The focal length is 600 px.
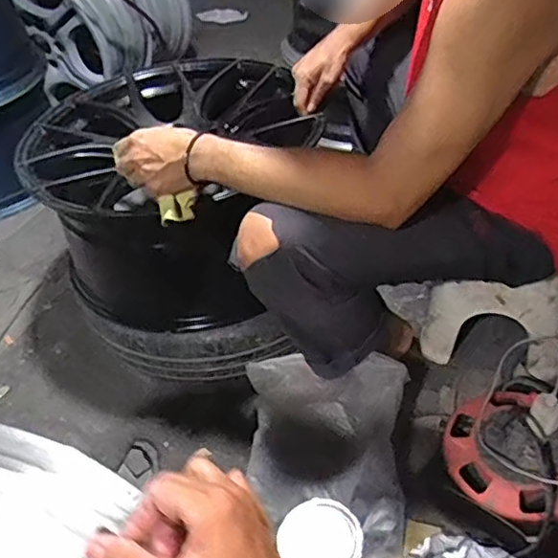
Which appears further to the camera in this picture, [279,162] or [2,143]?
[2,143]

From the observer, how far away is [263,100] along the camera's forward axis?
106.7 centimetres

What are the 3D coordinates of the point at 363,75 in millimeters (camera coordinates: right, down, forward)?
(148, -357, 1054)

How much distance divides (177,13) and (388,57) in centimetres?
97.9

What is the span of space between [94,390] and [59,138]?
441mm

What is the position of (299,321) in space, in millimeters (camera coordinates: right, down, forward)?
(27, 56, 797)

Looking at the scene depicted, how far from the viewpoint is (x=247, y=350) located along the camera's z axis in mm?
1015

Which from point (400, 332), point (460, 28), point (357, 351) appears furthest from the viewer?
point (400, 332)

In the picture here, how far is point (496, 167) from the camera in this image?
758 millimetres

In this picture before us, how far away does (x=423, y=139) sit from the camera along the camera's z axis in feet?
2.02

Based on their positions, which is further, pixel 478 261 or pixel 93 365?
pixel 93 365

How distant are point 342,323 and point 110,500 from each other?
18.43 inches

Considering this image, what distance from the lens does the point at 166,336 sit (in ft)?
3.27

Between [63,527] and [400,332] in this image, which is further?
[400,332]

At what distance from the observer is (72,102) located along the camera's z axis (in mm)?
1107

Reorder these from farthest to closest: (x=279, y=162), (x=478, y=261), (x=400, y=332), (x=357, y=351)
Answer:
(x=400, y=332)
(x=357, y=351)
(x=478, y=261)
(x=279, y=162)

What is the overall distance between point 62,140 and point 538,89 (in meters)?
0.76

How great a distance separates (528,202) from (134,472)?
720mm

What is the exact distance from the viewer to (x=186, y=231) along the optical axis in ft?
3.10

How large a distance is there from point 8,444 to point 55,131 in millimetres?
734

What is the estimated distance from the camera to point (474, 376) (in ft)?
3.34

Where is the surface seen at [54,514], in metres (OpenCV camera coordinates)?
(-0.149, 0.157, 0.411)

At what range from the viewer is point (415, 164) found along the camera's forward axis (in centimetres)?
63.2
